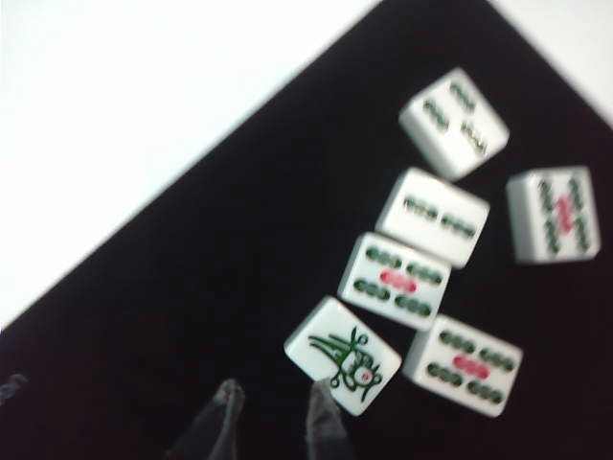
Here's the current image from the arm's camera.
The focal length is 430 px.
the bird tile end-to-end length ... 4.6 cm
the bird tile width, estimated ... 3.1 cm
